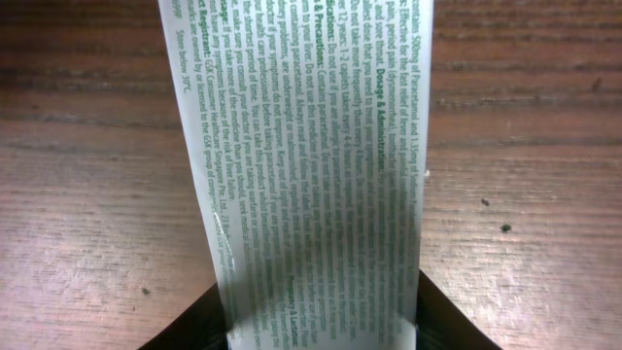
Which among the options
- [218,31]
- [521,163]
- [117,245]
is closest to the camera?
[218,31]

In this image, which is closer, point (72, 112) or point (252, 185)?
point (252, 185)

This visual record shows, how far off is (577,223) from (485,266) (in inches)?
1.10

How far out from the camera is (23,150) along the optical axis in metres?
0.102

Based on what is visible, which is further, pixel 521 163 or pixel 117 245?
pixel 117 245

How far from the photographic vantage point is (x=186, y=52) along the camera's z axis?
62mm

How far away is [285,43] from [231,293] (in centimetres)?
5.6

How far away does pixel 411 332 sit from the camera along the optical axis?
0.070 meters

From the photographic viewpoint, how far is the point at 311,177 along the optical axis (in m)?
0.067

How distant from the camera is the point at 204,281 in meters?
0.107

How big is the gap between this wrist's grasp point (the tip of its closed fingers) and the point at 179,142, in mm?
59

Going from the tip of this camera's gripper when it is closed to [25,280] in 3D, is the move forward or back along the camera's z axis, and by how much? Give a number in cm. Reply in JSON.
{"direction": "forward", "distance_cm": 2.0}

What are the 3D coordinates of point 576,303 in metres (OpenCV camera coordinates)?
(0.082, 0.040, 0.096)

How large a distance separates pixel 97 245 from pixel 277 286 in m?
0.075

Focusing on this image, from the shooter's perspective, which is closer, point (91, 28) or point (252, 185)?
point (252, 185)

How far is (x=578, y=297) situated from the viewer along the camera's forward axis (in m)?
0.095

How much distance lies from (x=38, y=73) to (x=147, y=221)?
0.180ft

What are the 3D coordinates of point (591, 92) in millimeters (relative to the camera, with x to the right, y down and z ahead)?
(73, -21, 81)

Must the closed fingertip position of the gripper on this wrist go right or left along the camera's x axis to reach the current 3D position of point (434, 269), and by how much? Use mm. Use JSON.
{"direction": "right", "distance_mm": 40}

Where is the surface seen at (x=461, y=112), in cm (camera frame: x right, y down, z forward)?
(4.2, -1.7, 8.5)

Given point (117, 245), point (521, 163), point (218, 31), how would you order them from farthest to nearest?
point (117, 245) > point (521, 163) > point (218, 31)

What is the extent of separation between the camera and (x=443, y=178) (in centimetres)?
9.0

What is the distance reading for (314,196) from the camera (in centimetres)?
6.7

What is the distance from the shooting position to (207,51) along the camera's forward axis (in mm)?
62

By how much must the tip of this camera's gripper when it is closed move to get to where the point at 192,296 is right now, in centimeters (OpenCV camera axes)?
(-4.0, 0.8, 1.5)

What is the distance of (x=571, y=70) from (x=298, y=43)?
0.072m
